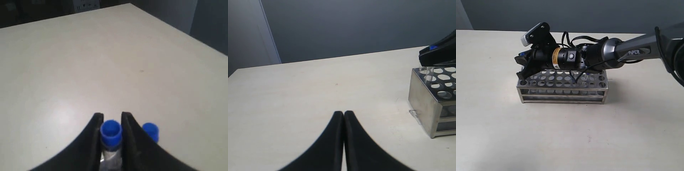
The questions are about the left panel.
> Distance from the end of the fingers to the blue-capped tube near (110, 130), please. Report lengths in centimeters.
2.2 centimeters
